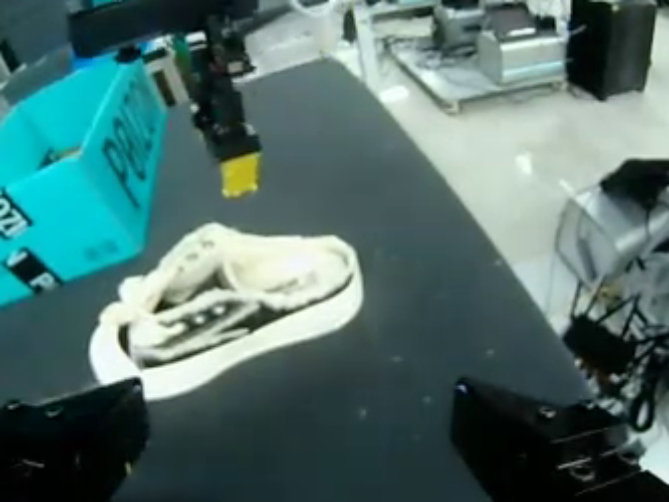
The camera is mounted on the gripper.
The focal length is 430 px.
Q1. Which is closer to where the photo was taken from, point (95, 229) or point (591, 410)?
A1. point (591, 410)

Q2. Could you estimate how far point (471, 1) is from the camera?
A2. 204.7 cm

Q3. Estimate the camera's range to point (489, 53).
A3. 179.4 cm

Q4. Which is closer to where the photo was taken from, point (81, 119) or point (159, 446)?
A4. point (159, 446)

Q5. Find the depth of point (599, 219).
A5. 92.9 cm

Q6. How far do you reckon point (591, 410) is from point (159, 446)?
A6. 34.7 cm

